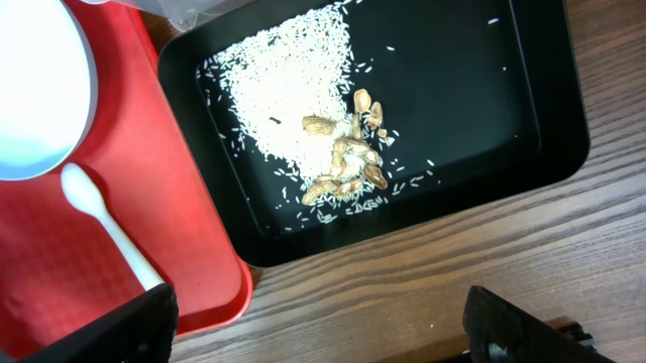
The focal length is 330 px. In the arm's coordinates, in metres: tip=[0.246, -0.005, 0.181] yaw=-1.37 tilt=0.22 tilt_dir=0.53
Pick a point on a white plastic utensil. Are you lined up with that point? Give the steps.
White plastic utensil: at (82, 192)
Where the gripper would land: (336, 174)
Offset right in the image ≈ -0.233 m
Offset up in the image ≈ -0.022 m
Image right, in the arm's axes = (cos(yaw), sin(yaw)) = (cos(-1.37), sin(-1.37)) = (0.199, -0.980)
Image up, in the arm's axes = (-sin(yaw), cos(yaw)) = (0.980, 0.199)
Move = offset right × image right + offset up × image up = -0.233 × (0.199, -0.980) + (-0.022) × (0.980, 0.199) = (-0.068, 0.224) m
Target = tip + move = (0.246, -0.005) + (-0.068, 0.224) = (0.178, 0.219) m
Length of the move = √((-0.068)² + 0.224²) = 0.234 m
Lined up (within 0.02 m)? 0.234 ≥ 0.02, so no
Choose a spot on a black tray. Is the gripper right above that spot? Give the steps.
Black tray: at (486, 117)
Where the gripper would land: (336, 174)
Offset right in the image ≈ 0.117 m
Offset up in the image ≈ 0.047 m
Image right, in the arm's axes = (cos(yaw), sin(yaw)) = (cos(-1.37), sin(-1.37)) = (0.199, -0.980)
Image up, in the arm's axes = (-sin(yaw), cos(yaw)) = (0.980, 0.199)
Move = offset right × image right + offset up × image up = 0.117 × (0.199, -0.980) + 0.047 × (0.980, 0.199) = (0.069, -0.105) m
Target = tip + move = (0.246, -0.005) + (0.069, -0.105) = (0.315, -0.110) m
Length of the move = √(0.069² + (-0.105)²) = 0.126 m
Lined up (within 0.02 m)? 0.126 ≥ 0.02, so no
